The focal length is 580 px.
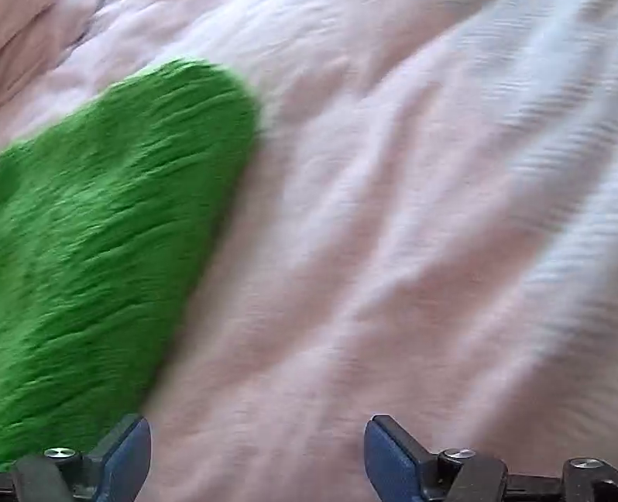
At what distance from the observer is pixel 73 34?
800 mm

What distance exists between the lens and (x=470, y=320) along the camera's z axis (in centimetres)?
16.4

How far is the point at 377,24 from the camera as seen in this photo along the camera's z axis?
0.995 feet

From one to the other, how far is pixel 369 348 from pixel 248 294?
0.208 feet

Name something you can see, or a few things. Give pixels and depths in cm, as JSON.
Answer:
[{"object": "duvet", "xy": [491, 139], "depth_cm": 20.6}]

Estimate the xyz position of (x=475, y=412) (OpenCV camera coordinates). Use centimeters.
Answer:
(4.7, 4.4, 15.3)

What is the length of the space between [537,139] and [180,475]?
0.174m

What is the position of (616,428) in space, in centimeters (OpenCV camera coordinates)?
(8.2, 4.5, 13.2)

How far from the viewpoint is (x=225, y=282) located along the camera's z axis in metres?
0.237

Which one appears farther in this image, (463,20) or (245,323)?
(463,20)

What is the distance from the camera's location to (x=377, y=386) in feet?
0.560

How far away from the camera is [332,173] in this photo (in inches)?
9.79

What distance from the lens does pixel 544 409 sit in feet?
0.476

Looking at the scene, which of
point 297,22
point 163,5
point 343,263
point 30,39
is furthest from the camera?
point 30,39

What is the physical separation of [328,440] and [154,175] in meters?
0.139

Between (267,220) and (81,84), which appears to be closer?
(267,220)

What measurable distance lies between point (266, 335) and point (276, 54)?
0.670 feet

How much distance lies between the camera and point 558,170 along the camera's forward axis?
17.8cm
